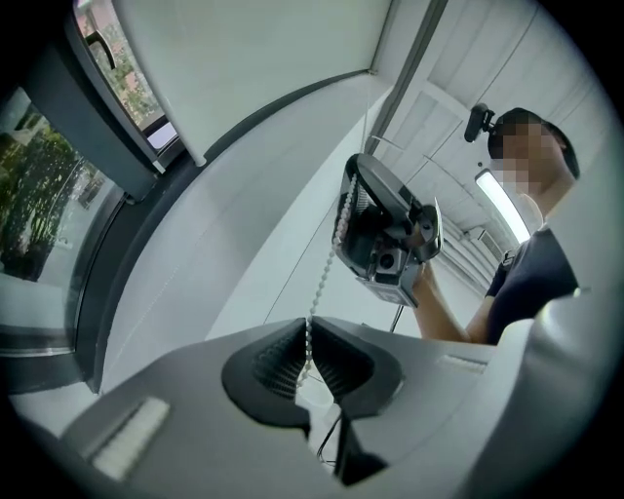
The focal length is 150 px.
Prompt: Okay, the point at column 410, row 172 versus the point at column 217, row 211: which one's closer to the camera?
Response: point at column 217, row 211

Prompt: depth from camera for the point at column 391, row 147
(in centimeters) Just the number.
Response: 142.3

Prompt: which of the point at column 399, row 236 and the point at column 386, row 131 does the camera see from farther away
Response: point at column 386, row 131

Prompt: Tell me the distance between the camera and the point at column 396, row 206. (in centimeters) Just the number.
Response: 14.0

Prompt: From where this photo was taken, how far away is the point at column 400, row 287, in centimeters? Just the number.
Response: 14.6

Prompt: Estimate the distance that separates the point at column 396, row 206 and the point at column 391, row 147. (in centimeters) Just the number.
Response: 193.2

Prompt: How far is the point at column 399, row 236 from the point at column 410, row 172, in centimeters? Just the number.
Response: 205.0

